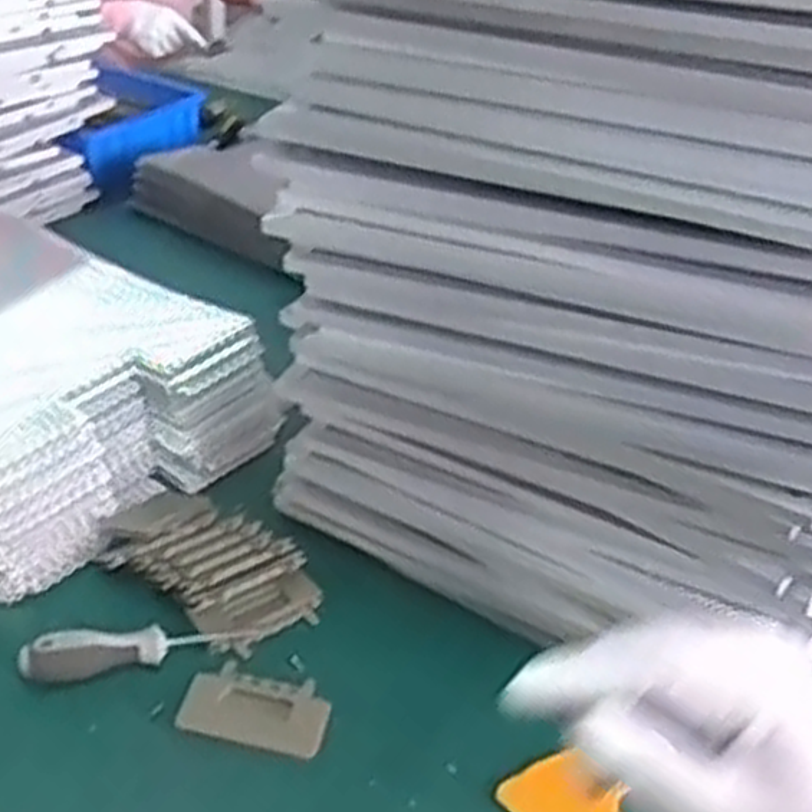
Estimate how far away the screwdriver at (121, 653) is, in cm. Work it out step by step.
Edges: (17, 657), (257, 638)
True span across the view ≈ 15.3 cm
Span in pixels = √((257 - 17)² + (657 - 638)²) = 241 px
Focal length ≈ 1140 px
Depth = focal length × true span / span in pixels = 1140 × 15.3 / 241 = 72.4 cm
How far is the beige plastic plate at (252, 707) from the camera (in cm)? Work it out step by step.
Edges: (185, 693), (328, 726)
True span across the view ≈ 8.9 cm
Span in pixels = √((328 - 185)² + (726 - 693)²) = 147 px
Depth = focal length × true span / span in pixels = 1140 × 8.9 / 147 = 69.0 cm
